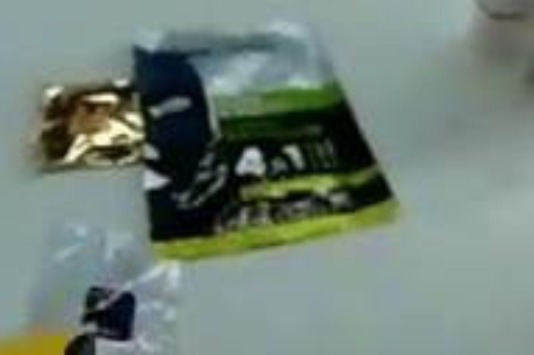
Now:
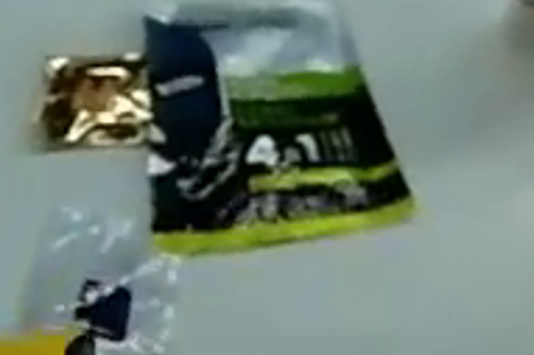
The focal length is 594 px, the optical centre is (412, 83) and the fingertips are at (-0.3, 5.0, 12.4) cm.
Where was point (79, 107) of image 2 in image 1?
[75, 132]
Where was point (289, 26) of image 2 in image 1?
[267, 50]
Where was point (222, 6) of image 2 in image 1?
[205, 34]
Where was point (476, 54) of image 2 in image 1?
[446, 66]
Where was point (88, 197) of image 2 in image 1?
[87, 212]
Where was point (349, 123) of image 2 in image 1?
[331, 133]
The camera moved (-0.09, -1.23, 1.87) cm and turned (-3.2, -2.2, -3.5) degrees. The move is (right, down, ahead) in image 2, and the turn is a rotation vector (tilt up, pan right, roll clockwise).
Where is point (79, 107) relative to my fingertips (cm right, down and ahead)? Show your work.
Same point in image 1: (75, 132)
Lens distortion: noticeable, but triangulation still works here
With the camera's turn undone = (75, 132) rotated by (3.2, 2.2, 3.5) degrees = (104, 79)
Disparity in y = 79 − 107 = -28 px
Pixels from centre = 79 − 83 = -4 px
Depth = (focal length × move down − pixels from centre × move ahead) ÷ disparity = (594 × (-1.23) − (-4) × 1.87) ÷ (-28) = (-730.62 − (-7.48)) ÷ (-28) = -723.14 ÷ (-28) = 25.8 cm
Right of the camera ≈ -16.3 cm
Down from the camera ≈ 1.2 cm
Offset = (right, down, depth) − fingertips = (-16.3, 1.2, 25.8) − (-0.3, 5.0, 12.4) = (-16.0, -3.8, 13.4) cm
Is that point where the fingertips would close? no
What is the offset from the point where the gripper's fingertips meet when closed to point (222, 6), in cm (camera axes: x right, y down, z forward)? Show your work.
Same point in image 1: (205, 34)
Lens distortion: small
With the camera's turn undone = (205, 34) rotated by (3.2, 2.2, 3.5) degrees = (233, -11)
Disparity in y = -11 − 6 = -17 px
Pixels from centre = -11 − 83 = -94 px
Depth = (focal length × move down − pixels from centre × move ahead) ÷ disparity = (594 × (-1.23) − (-94) × 1.87) ÷ (-17) = (-730.62 − (-175.78)) ÷ (-17) = -554.84 ÷ (-17) = 32.6 cm
Right of the camera ≈ -10.9 cm
Down from the camera ≈ -4.4 cm
Offset = (right, down, depth) − fingertips = (-10.9, -4.4, 32.6) − (-0.3, 5.0, 12.4) = (-10.6, -9.4, 20.2) cm
Is that point where the fingertips would close? no
